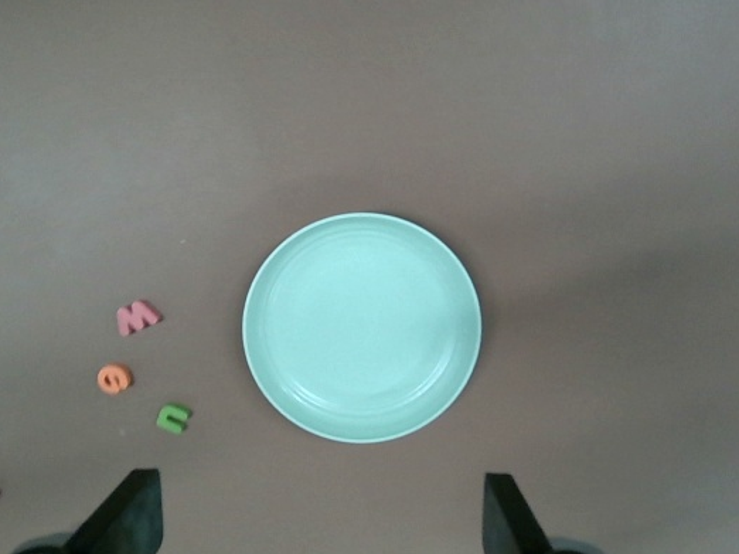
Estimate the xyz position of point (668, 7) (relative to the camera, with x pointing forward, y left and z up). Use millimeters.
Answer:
(434, -236, 212)

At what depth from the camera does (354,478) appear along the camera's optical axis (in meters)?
0.509

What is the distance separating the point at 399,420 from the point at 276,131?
0.268 metres

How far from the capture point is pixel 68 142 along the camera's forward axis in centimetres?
44.5

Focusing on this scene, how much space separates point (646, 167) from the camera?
0.458 meters

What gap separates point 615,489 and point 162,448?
42.7 cm

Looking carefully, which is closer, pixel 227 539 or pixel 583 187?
pixel 583 187

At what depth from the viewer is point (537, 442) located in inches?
19.86

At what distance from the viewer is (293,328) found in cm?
47.3

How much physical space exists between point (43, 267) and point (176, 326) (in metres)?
0.123

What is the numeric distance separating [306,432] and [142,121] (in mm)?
303

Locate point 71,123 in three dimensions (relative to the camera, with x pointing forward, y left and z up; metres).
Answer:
(0.442, 0.243, 0.125)

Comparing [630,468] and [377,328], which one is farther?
[630,468]

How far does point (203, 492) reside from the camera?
51.0cm

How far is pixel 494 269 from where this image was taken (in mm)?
472

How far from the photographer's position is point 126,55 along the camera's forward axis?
1.421ft

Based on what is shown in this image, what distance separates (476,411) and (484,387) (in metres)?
0.024

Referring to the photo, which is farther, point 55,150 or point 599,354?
point 599,354

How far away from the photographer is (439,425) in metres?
0.500

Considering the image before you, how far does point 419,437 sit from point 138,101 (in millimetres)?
376

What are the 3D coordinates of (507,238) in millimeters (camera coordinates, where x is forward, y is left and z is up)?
(467, -117, 32)
